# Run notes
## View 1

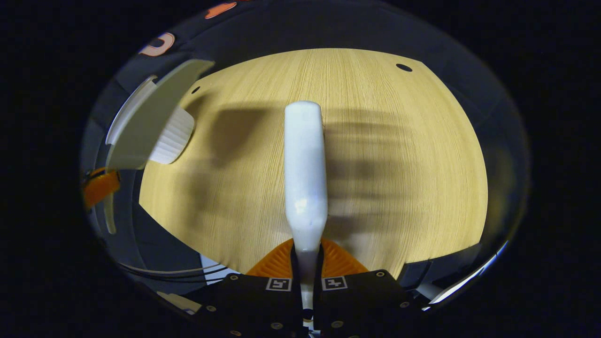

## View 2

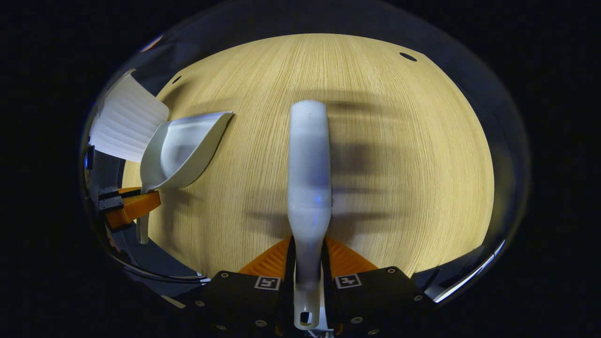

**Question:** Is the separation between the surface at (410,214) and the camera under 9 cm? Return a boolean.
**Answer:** false

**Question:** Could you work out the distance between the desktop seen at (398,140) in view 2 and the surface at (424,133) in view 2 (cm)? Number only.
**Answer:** 5.5

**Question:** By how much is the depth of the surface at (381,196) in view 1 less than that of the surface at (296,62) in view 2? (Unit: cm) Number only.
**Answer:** 4.9

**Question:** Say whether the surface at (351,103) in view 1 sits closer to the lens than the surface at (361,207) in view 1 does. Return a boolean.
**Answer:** false

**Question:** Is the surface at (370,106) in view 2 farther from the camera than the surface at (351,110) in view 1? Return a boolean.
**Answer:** false

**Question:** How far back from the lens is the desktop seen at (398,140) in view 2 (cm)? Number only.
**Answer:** 15.7

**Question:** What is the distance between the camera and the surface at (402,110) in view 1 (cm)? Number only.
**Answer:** 18.3

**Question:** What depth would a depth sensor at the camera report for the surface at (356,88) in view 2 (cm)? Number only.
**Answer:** 17.9

